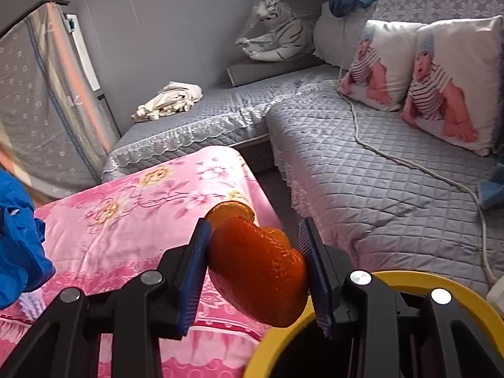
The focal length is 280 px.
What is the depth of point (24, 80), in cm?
151.8
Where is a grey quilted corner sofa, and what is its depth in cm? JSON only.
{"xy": [370, 185], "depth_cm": 59.1}
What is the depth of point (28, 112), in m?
1.61
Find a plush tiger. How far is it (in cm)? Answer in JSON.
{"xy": [280, 33], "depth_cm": 196.9}
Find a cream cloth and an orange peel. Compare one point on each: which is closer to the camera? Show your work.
Cream cloth: at (168, 99), depth ≈ 181.3 cm
Orange peel: at (257, 272), depth ≈ 8.7 cm
Comparison: 8.7 < 181.3
Closer: orange peel
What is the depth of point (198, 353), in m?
0.22
